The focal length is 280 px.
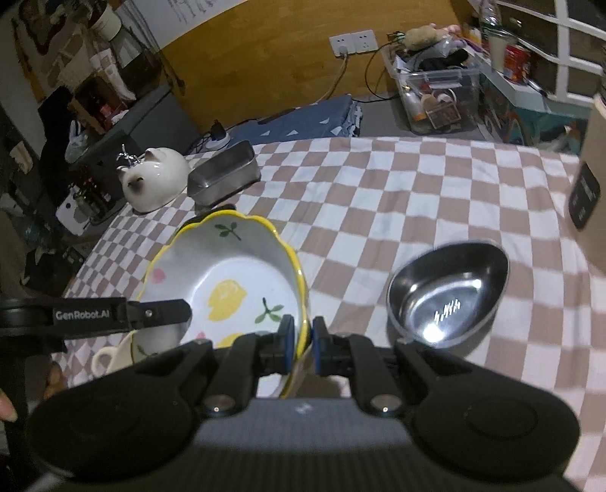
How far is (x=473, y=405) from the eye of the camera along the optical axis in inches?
1.92

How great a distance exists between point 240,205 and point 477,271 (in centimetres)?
35.2

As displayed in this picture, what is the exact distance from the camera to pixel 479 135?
0.628m

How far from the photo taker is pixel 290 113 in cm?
101.5

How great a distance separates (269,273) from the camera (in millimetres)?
194

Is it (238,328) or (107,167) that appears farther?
(107,167)

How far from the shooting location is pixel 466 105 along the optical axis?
23.52 inches

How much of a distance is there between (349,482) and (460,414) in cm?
2.9

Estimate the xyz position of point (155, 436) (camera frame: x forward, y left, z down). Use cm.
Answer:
(4.1, 2.9, 3.4)

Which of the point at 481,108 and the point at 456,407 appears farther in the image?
the point at 481,108

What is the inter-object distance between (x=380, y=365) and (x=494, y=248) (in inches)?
7.66

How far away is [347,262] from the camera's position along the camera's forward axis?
30.4cm

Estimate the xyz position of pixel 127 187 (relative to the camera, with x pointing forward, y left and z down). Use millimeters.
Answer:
(515, 385, -159)

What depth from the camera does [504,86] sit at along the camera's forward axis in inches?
16.72

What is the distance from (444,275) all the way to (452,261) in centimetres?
1.7

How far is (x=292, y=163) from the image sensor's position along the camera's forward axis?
460 mm

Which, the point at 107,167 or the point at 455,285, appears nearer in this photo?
the point at 455,285

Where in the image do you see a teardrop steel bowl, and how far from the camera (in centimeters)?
(451, 295), 23.5 centimeters

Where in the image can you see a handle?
[111,353]
